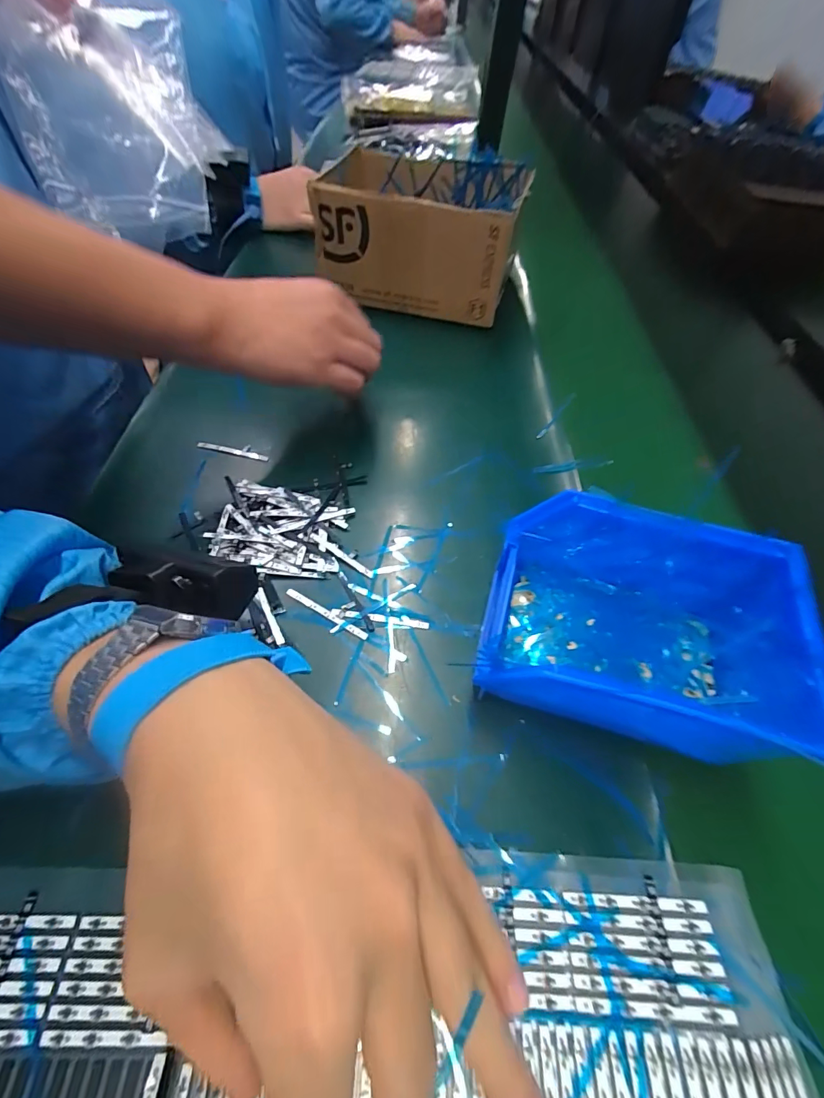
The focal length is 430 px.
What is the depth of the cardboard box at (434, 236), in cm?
47.6
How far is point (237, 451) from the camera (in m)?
0.340
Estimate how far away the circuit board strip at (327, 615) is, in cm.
26.4
